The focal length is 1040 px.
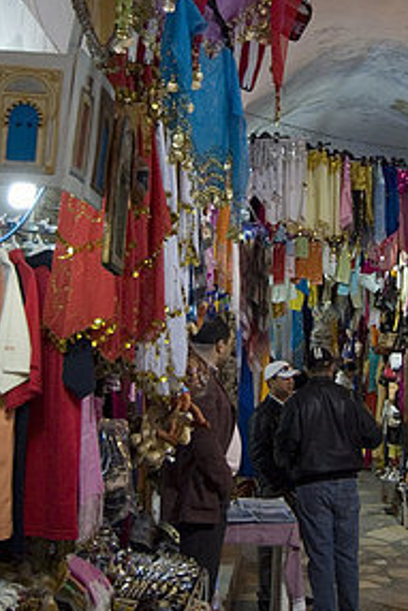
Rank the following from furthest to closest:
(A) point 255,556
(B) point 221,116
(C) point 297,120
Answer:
1. (C) point 297,120
2. (A) point 255,556
3. (B) point 221,116

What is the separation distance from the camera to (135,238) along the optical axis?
4117mm

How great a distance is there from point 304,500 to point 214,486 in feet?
4.56

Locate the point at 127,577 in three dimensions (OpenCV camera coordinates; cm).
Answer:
(-30, 106, 427)

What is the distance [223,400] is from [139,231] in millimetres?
1992

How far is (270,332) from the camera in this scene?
40.7 ft

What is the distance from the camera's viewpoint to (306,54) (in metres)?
11.3

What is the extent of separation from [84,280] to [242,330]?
7412 millimetres

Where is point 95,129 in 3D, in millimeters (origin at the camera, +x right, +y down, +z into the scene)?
(-327, -527, 3090)

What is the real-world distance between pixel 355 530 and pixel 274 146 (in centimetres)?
453

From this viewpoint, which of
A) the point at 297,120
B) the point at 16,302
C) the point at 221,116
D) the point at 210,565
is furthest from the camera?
the point at 297,120

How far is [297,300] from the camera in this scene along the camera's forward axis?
13005 mm

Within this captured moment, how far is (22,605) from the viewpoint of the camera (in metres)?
3.13

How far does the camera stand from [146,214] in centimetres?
412

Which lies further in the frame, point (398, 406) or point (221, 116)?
point (398, 406)

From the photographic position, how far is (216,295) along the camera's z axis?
24.3ft

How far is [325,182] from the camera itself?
10.5m

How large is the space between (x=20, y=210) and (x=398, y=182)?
7585 millimetres

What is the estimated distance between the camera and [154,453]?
16.5 feet

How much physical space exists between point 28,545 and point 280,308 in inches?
331

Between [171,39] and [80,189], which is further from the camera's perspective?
[171,39]

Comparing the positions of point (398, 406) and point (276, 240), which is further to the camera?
point (398, 406)

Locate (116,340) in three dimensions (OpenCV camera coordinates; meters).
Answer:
(-0.34, 0.13, 4.11)
